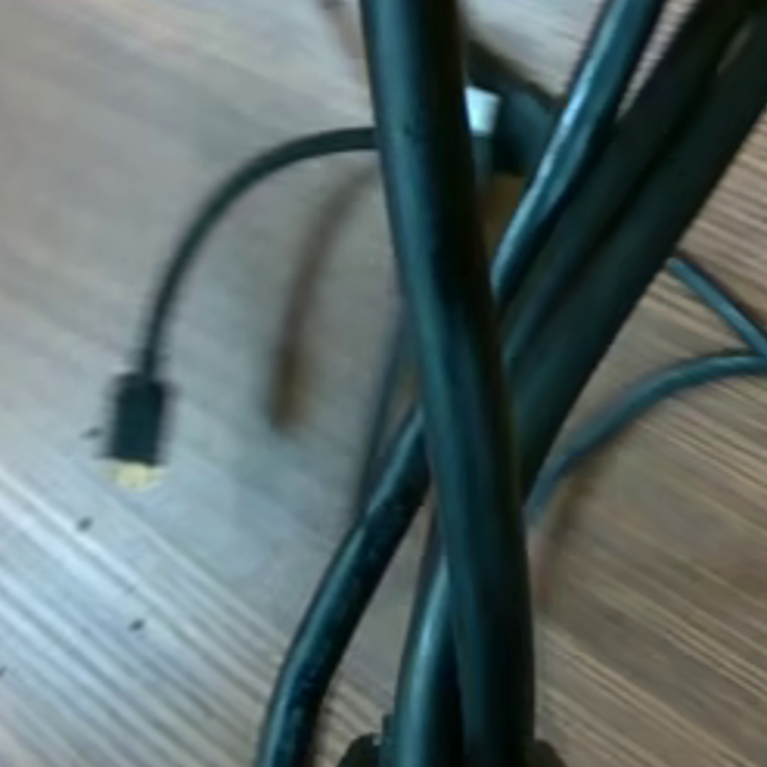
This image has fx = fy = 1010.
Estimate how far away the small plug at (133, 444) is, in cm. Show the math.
Physical span ≈ 3.4 cm
Opposite edges: (128, 486), (142, 375)
Apparent span = sqrt((142 - 128)^2 + (486 - 375)^2) = 112 px
Depth = focal length * physical span / apparent span = 1010 * 3.4 / 112 = 30.7 cm
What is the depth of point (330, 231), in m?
0.260
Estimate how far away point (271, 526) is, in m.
0.276
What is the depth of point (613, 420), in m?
0.235
